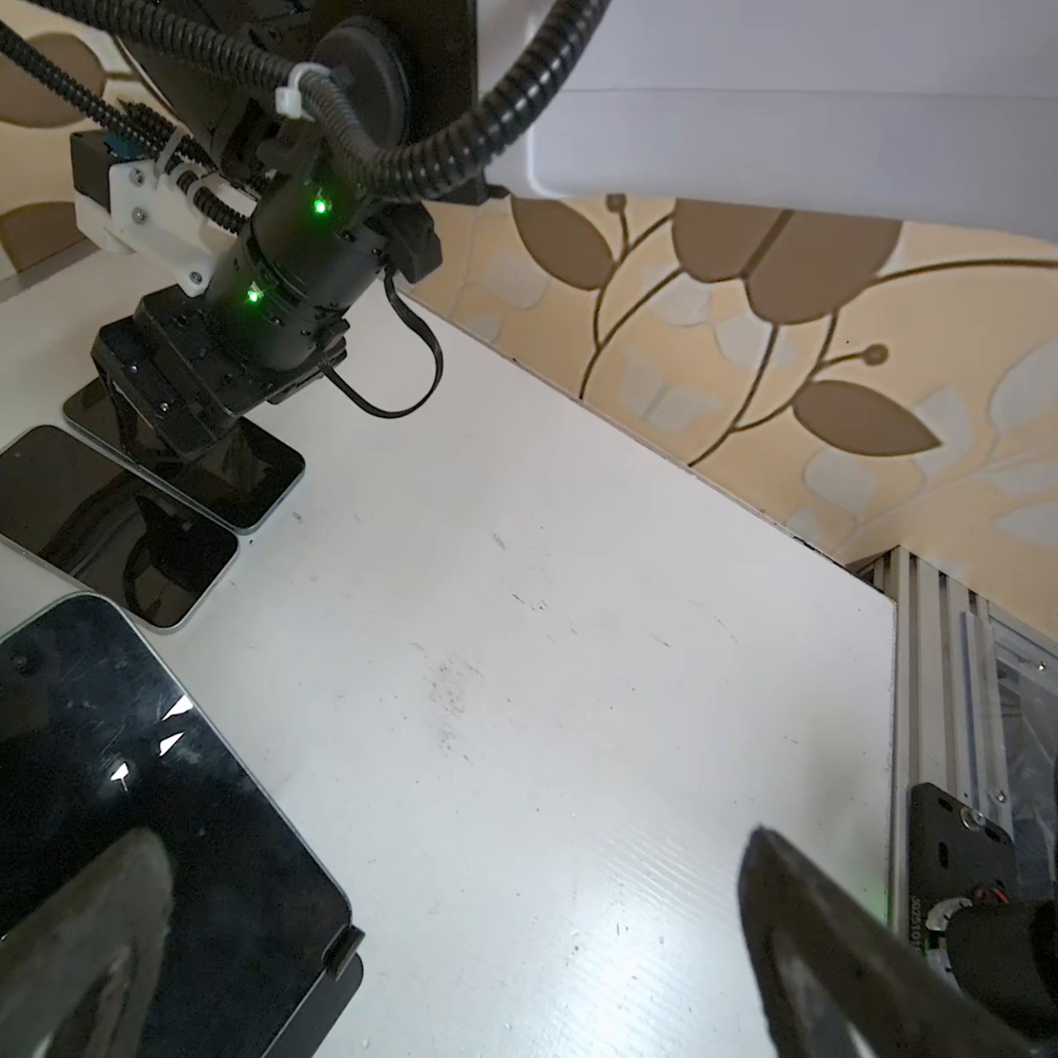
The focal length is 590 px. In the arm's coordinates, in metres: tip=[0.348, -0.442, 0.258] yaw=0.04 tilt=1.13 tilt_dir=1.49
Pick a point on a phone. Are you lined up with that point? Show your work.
Phone: at (89, 761)
Going straight down, the gripper lands at: (347, 947)
Gap right in the picture: about -0.086 m
Gap up in the picture: about 0.038 m
Picture right, in the arm's axes = (cos(yaw), sin(yaw)) = (cos(0.04), sin(0.04)) = (0.999, 0.040)
Picture up, in the arm's axes = (-sin(yaw), cos(yaw)) = (-0.040, 0.999)
Move = gap right * picture right + gap up * picture up = -0.086 * (0.999, 0.040) + 0.038 * (-0.040, 0.999) = (-0.087, 0.035) m
Target = tip + move = (0.348, -0.442) + (-0.087, 0.035) = (0.261, -0.407) m
Length of the move = sqrt((-0.087)^2 + 0.035^2) = 0.094 m
Lined up (within 0.02 m)? 0.094 >= 0.02, so no
